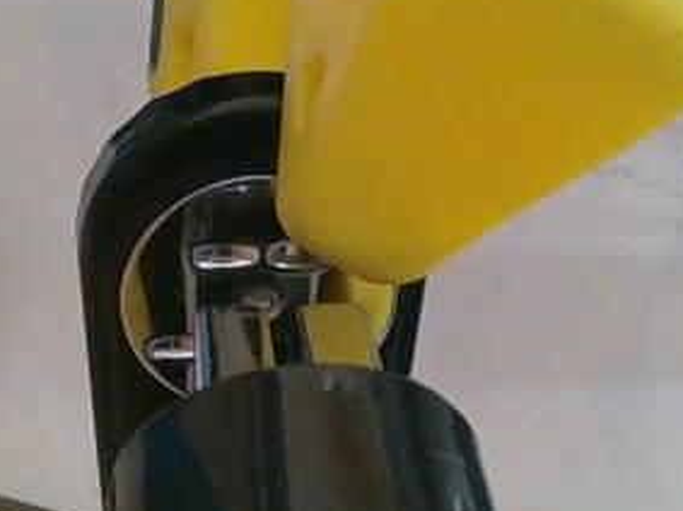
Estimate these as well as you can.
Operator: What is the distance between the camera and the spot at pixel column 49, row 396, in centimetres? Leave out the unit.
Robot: 34.6
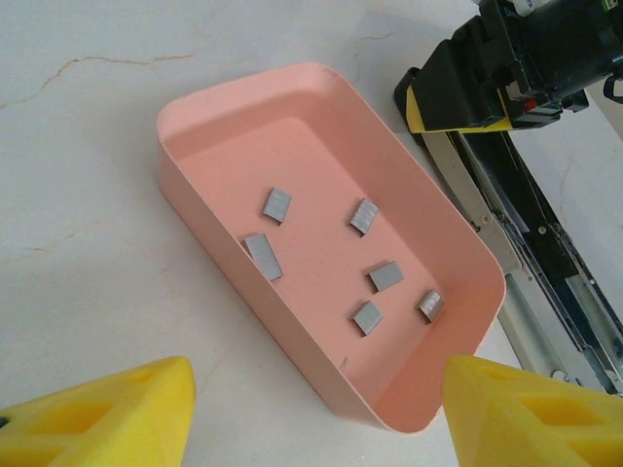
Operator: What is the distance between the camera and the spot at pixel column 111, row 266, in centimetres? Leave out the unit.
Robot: 17.0
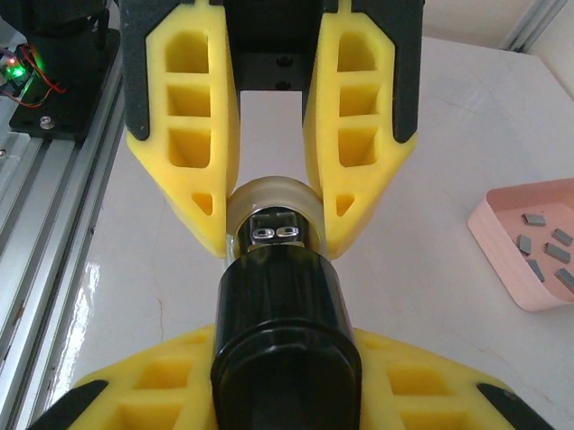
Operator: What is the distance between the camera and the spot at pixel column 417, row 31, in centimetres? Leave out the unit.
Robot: 9.2
